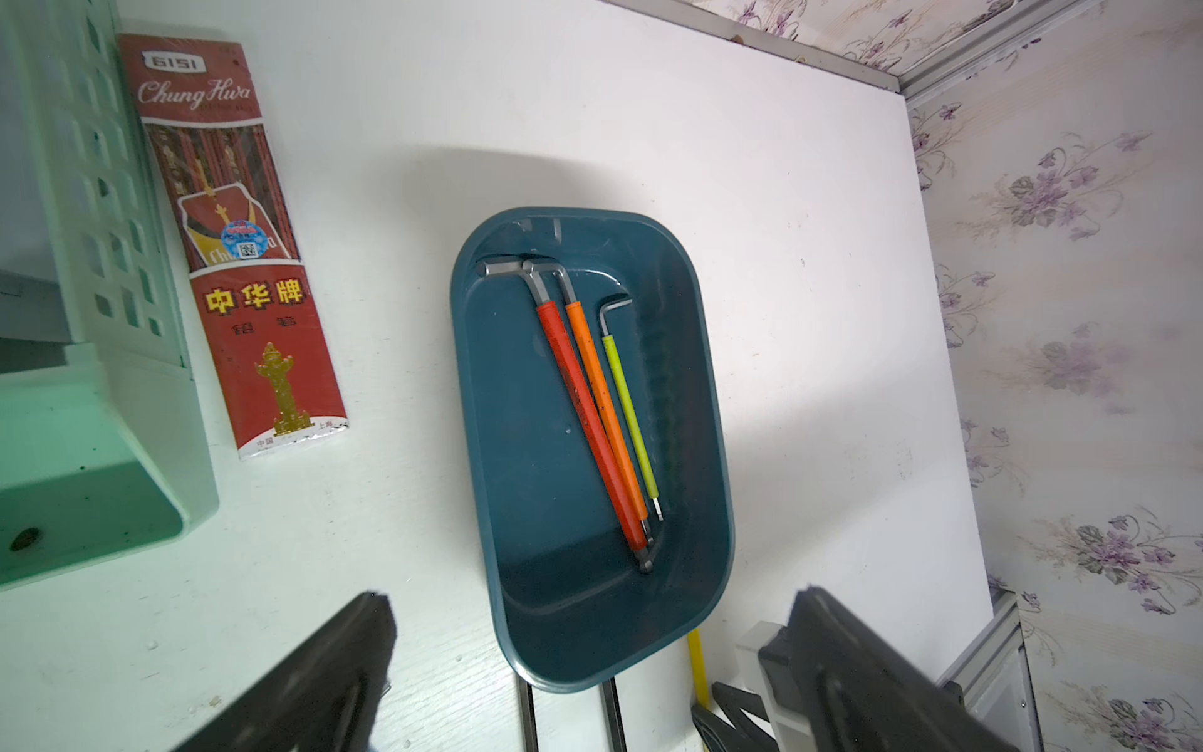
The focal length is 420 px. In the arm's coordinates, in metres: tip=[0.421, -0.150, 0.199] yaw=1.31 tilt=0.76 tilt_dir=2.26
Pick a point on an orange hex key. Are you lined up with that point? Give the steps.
Orange hex key: pixel (603, 390)
Going straight down, the gripper lands at: (445, 495)
Offset right in the image ≈ 0.106 m
Offset up in the image ≈ 0.065 m
Image right, in the arm's axes = (cos(yaw), sin(yaw)) = (cos(1.31), sin(1.31)) = (0.258, 0.966)
Image up, in the arm's axes = (-sin(yaw), cos(yaw)) = (-0.966, 0.258)
Move = offset right × image right + offset up × image up = 0.106 × (0.258, 0.966) + 0.065 × (-0.966, 0.258) = (-0.035, 0.119) m
Goal = tip + move = (0.421, -0.150) + (-0.035, 0.119) = (0.386, -0.031) m
Distance to move = √((-0.035)² + 0.119²) = 0.124 m
Lined up (within 0.02 m)? 0.124 ≥ 0.02, so no
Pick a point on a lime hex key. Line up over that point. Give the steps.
Lime hex key: pixel (630, 417)
Going straight down, the gripper lands at: (445, 495)
Offset right in the image ≈ 0.131 m
Offset up in the image ≈ 0.046 m
Image right, in the arm's axes = (cos(yaw), sin(yaw)) = (cos(1.31), sin(1.31)) = (0.258, 0.966)
Image up, in the arm's axes = (-sin(yaw), cos(yaw)) = (-0.966, 0.258)
Move = offset right × image right + offset up × image up = 0.131 × (0.258, 0.966) + 0.046 × (-0.966, 0.258) = (-0.011, 0.138) m
Goal = tip + move = (0.421, -0.150) + (-0.011, 0.138) = (0.410, -0.012) m
Distance to move = √((-0.011)² + 0.138²) = 0.138 m
Lined up to begin with (within 0.02 m)? 0.138 ≥ 0.02, so no
